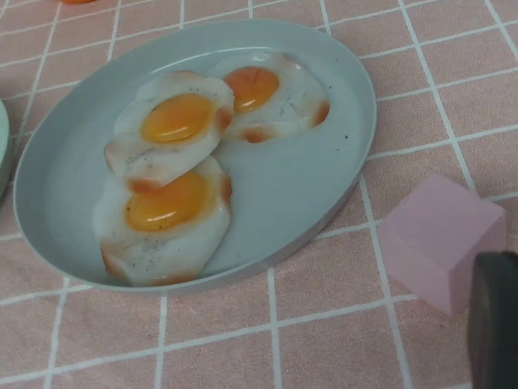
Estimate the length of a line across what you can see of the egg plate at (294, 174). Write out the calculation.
Actual size ≈ 18.0 cm
Edge pixels: (26, 239), (371, 80)
Size in the image = √((371 − 26)² + (239 − 80)²) = 380 px
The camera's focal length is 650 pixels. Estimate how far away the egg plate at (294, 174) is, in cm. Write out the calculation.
Depth = focal length × actual size ÷ size in the image = 650 × 18.0 ÷ 380 = 30.8 cm
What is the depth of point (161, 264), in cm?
27.6
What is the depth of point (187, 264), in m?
0.275
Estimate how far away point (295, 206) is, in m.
0.296
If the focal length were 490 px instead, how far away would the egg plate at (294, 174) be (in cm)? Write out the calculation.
Depth = focal length × actual size ÷ size in the image = 490 × 18.0 ÷ 380 = 23.2 cm
